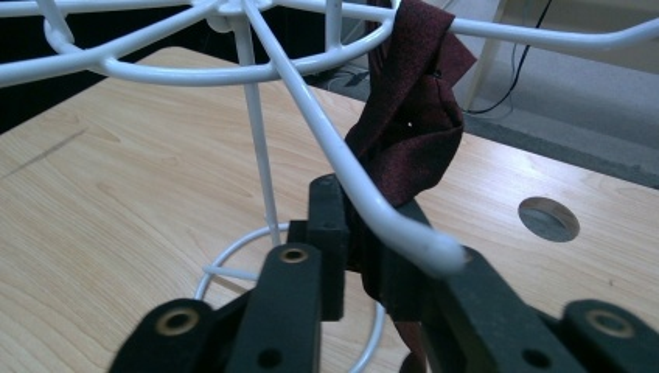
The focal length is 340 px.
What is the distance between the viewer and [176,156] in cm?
35.7

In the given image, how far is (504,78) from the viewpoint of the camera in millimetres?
1605

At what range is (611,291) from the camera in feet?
0.80

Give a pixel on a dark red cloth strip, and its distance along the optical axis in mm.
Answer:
[412, 117], 94 mm

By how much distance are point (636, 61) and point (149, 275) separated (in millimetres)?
1491

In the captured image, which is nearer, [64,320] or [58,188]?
[64,320]

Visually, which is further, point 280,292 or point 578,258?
point 578,258

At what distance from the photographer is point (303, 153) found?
0.35 metres

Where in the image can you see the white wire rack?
[257,66]

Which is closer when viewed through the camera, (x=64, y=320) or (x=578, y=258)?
(x=64, y=320)

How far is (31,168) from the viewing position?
351mm

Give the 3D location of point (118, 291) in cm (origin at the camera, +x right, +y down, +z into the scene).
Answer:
(-15.9, 7.9, 25.4)

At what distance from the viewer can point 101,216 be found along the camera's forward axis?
304 mm

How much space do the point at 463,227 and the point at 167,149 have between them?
309mm

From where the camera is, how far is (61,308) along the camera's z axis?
0.25 m

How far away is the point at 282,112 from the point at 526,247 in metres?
0.29

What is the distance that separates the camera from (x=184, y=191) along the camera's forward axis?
0.32 m

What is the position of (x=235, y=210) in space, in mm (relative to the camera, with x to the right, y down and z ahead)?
(-83, 21, 303)

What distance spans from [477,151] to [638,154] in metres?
1.42
